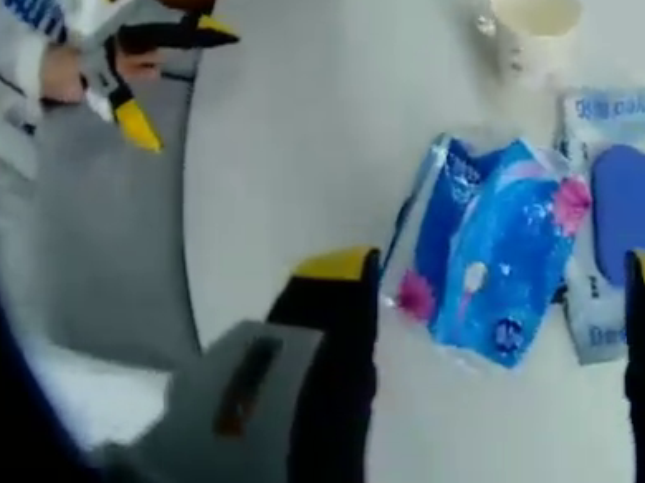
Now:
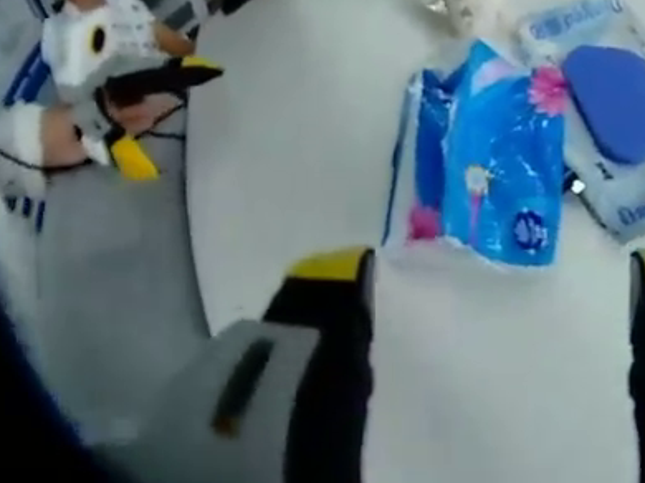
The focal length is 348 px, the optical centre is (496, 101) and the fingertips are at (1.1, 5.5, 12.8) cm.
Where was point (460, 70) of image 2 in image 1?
[491, 157]
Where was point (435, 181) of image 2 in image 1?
[436, 256]
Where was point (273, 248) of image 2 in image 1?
[263, 266]
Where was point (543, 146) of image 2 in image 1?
[546, 262]
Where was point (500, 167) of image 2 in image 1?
[500, 270]
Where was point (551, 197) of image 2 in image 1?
[536, 312]
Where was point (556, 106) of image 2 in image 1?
[573, 224]
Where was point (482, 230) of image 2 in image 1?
[466, 324]
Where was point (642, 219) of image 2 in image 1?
[607, 344]
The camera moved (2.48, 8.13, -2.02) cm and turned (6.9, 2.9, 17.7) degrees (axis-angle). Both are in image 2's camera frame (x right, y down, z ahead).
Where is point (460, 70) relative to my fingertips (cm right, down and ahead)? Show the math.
Match in image 1: (491, 157)
Lens distortion: small
Without the rotation = (491, 157) rotated by (-6.9, -2.9, -17.7) degrees = (498, 202)
Disparity in y = 202 - 70 = 132 px
Pixels from centre = 202 - 101 = 101 px
Depth = (focal length · move down - pixels from centre · move ahead) / disparity = (348 · 8.13 - 101 · (-2.02)) / 132 = (2829.24 - (-204.02)) / 132 = 3033.26 / 132 = 23.0 cm
Right of the camera = (x - centre x) · depth / focal length = (460 - 496) · 23.0 / 348 = -2.4 cm
Down from the camera = (y - centre y) · depth / focal length = (70 - 101) · 23.0 / 348 = -2.0 cm
Offset = (right, down, depth) - fingertips = (-2.4, -2.0, 23.0) - (1.1, 5.5, 12.8) = (-3.5, -7.5, 10.2) cm
Between the fingers? no
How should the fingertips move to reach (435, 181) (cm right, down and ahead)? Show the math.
Match in image 1: (436, 256)
Lens distortion: too large to triangulate
Estimated depth ≈ 20.6 cm
Right of the camera = (x - centre x) · depth / focal length = (435 - 496) · 20.6 / 348 = -3.6 cm
Down from the camera = (y - centre y) · depth / focal length = (181 - 101) · 20.6 / 348 = 4.7 cm
Offset = (right, down, depth) - fingertips = (-3.6, 4.7, 20.6) - (1.1, 5.5, 12.8) = (-4.7, -0.8, 7.8) cm
Between the fingers? no
